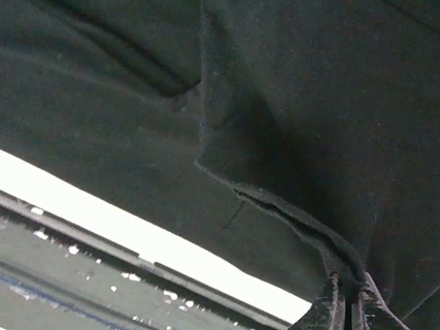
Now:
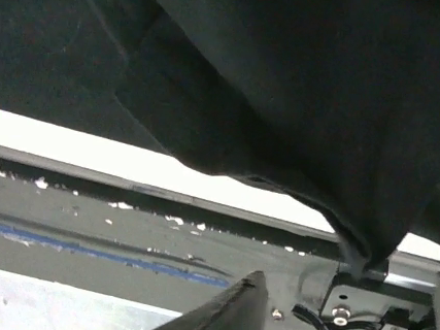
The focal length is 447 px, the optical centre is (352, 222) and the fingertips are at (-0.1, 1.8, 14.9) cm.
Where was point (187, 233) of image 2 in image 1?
[175, 308]
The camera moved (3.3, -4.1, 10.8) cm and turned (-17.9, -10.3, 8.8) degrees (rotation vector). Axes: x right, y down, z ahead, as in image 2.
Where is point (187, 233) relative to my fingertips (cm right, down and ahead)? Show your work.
In image 1: (175, 308)
Lens distortion: small
With the camera's turn undone = (175, 308) rotated by (17.9, 10.3, -8.8) degrees = (269, 185)
Parallax in x = 269 - 187 = 82 px
Pixels from centre = 269 - 352 = -83 px
Depth = (focal length * move right - pixels from centre * move ahead) / parallax = (447 * 3.3 - (-83) * 10.8) / 82 = (1475.1 - (-896.4)) / 82 = 2371.5 / 82 = 28.9 cm
Right of the camera = (x - centre x) * depth / focal length = (187 - 352) * 28.9 / 447 = -10.7 cm
Down from the camera = (y - centre y) * depth / focal length = (233 - 222) * 28.9 / 447 = 0.7 cm
From the fingertips = (right, down, depth) - fingertips = (-10.7, 0.7, 28.9) - (-0.1, 1.8, 14.9) = (-10.6, -1.1, 14.0) cm
If I closed now, would that point be between the fingertips? no
